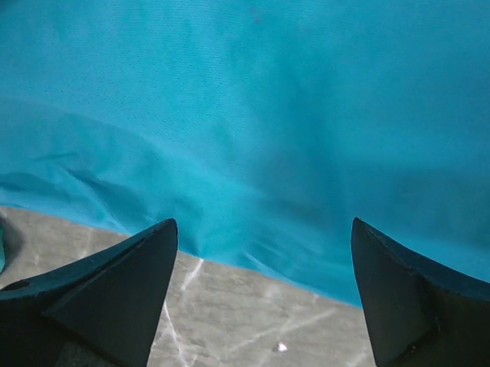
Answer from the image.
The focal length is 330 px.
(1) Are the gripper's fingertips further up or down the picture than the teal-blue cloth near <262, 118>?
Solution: down
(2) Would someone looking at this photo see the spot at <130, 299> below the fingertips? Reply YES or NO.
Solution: YES
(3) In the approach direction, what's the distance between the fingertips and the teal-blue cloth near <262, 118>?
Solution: 57 millimeters
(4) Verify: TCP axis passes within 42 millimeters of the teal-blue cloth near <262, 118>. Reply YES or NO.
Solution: YES
